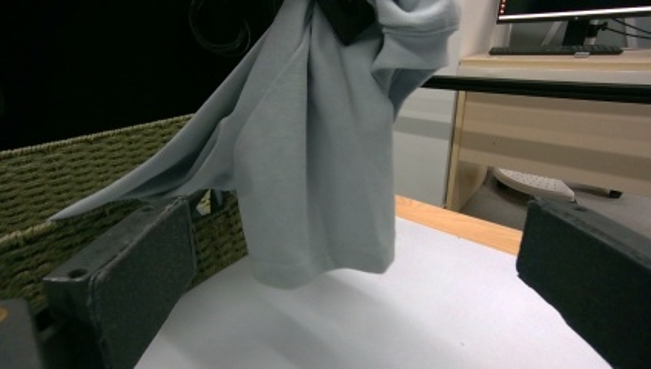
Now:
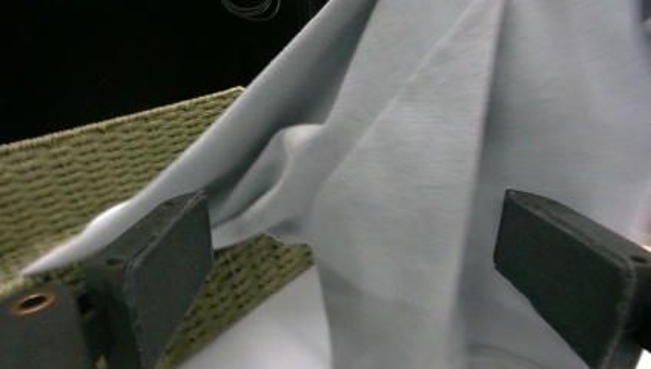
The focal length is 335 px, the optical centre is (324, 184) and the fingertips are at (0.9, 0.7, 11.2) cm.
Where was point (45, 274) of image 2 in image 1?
[65, 220]
